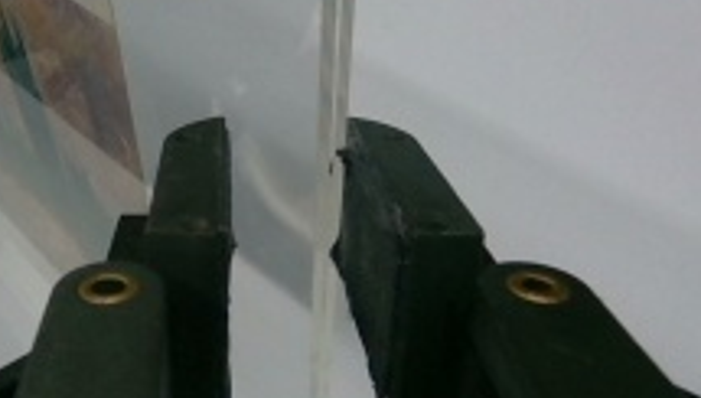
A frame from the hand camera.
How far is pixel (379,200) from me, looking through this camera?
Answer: 8.5cm
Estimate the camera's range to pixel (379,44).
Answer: 40.5cm
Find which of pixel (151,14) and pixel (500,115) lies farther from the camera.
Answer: pixel (500,115)
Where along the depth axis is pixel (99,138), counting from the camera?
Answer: 17.6cm
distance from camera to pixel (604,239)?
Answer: 32.5cm
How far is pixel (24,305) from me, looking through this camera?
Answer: 32.8cm
